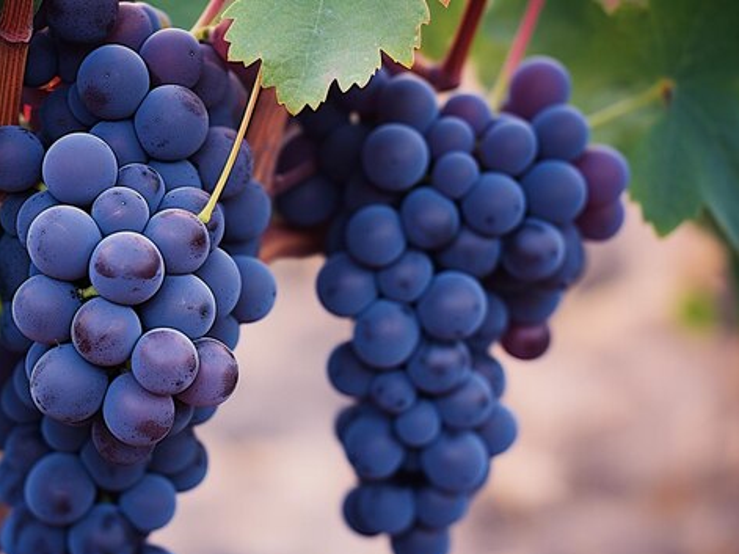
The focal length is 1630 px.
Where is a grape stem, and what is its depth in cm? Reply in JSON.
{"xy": [232, 153], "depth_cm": 33.2}
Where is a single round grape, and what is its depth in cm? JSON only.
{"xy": [68, 385], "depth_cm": 30.7}
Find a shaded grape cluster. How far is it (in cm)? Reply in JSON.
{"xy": [441, 275], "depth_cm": 39.8}
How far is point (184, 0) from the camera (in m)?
0.42
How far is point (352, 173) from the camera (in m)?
0.40
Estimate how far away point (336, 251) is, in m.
0.41
